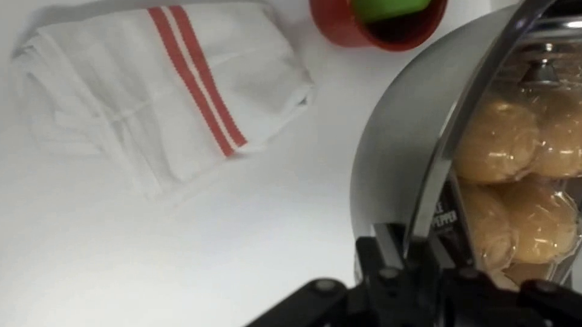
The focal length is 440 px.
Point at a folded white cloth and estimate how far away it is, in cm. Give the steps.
Location: (136, 98)
Edge pixels: (21, 114), (308, 72)
Size in pixels = sqrt((308 - 21)^2 + (114 - 72)^2) = 290 px
Real size ≈ 20.7 cm
Distance = focal length * real size / size in pixels = 440 * 20.7 / 290 = 31.4 cm
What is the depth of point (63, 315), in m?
0.35
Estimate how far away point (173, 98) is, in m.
0.33
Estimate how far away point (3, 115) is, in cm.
30.1
